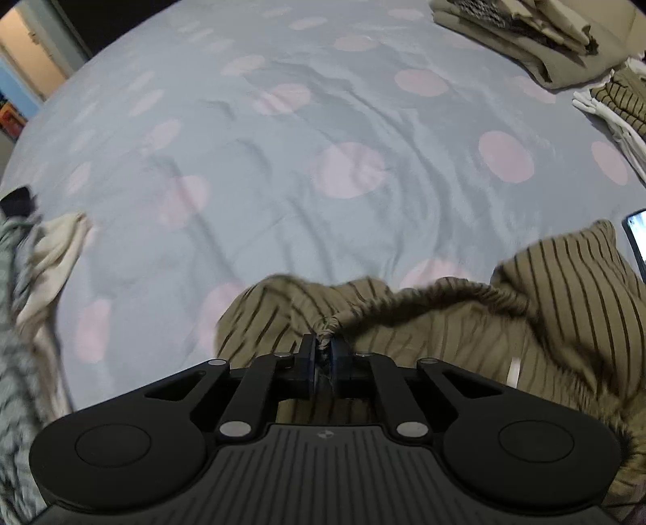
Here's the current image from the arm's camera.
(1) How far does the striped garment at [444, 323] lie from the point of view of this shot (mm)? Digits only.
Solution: 165
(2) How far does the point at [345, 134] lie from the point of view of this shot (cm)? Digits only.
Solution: 28
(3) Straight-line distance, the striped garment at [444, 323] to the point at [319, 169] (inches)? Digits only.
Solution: 7
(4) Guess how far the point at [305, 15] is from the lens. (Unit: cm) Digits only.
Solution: 42
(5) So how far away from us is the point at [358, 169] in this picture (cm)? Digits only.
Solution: 26
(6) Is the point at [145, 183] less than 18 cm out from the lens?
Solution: No.
